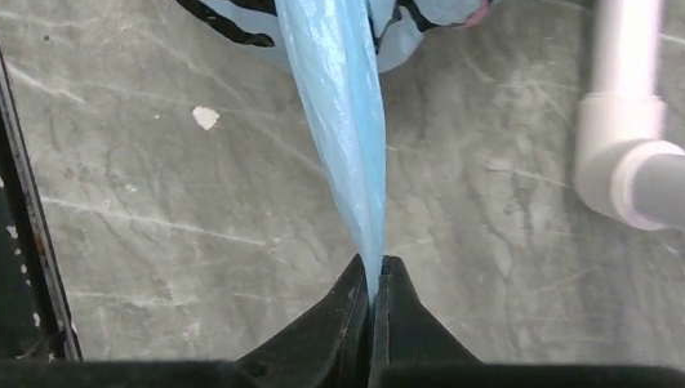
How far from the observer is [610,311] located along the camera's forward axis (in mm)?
251

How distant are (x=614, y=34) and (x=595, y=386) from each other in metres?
0.218

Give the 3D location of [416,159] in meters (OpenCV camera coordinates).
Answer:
(0.032, -0.015, 0.241)

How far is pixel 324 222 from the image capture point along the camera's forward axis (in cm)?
24.4

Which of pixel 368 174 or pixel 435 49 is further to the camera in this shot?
pixel 435 49

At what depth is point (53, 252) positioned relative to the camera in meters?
0.245

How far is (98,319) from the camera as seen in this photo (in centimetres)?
24.9

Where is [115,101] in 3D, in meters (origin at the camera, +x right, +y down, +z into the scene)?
(-0.091, -0.038, 0.237)

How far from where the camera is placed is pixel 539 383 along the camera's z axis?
3.2 centimetres

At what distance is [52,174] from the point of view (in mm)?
241

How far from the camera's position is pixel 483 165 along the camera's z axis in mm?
241

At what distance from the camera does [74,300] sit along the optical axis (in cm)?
24.8

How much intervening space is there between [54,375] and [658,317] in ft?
0.914

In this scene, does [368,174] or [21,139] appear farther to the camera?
[21,139]

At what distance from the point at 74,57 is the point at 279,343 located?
0.624ft

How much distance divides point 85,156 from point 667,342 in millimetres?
275

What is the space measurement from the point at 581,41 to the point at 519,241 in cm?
9.2

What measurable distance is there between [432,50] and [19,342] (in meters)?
0.213

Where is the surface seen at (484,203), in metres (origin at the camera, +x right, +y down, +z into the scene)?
(0.063, 0.004, 0.244)

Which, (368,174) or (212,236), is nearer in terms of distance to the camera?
(368,174)

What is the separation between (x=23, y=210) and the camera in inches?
9.52
